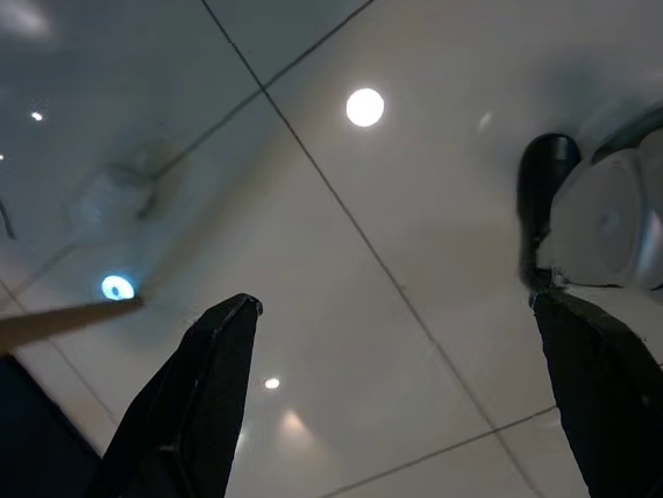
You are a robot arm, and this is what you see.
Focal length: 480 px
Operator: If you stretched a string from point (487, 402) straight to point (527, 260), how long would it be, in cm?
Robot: 20.8 centimeters
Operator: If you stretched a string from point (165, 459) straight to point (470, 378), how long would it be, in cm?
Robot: 61.5 centimeters
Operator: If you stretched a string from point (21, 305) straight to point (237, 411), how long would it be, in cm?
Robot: 78.3 centimeters
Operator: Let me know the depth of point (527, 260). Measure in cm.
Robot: 56.2 centimeters
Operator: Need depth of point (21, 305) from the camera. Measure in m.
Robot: 0.732 meters
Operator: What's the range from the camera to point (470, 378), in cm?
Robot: 62.6 centimeters
